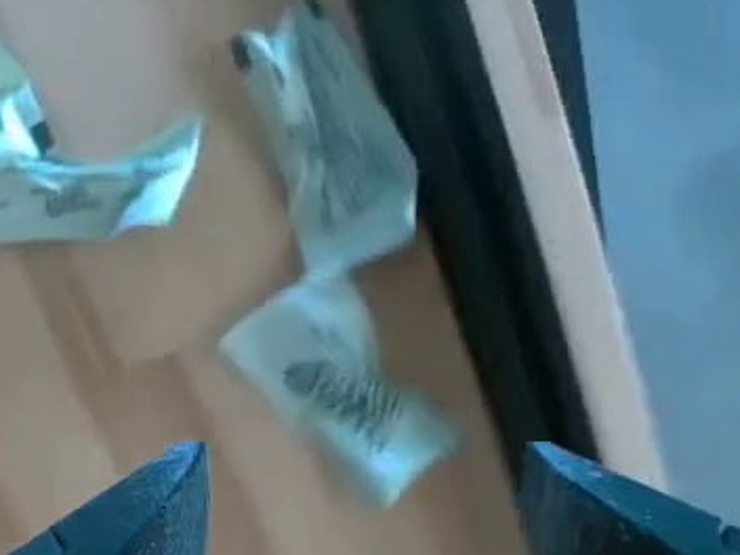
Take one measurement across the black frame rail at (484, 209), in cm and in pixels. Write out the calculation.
Physical size ≈ 2.3 cm
Endpoints: (430, 227), (522, 198)
Size in the image = sqrt((522 - 430)^2 + (227 - 198)^2) = 96 px
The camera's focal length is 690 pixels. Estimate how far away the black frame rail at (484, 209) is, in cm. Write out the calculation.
Depth = focal length * physical size / size in the image = 690 * 2.3 / 96 = 16.5 cm
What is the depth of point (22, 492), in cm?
17.1
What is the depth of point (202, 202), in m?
0.165
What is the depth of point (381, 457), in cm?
17.5
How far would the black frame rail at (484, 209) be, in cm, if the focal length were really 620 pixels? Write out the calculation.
Depth = focal length * physical size / size in the image = 620 * 2.3 / 96 = 14.9 cm
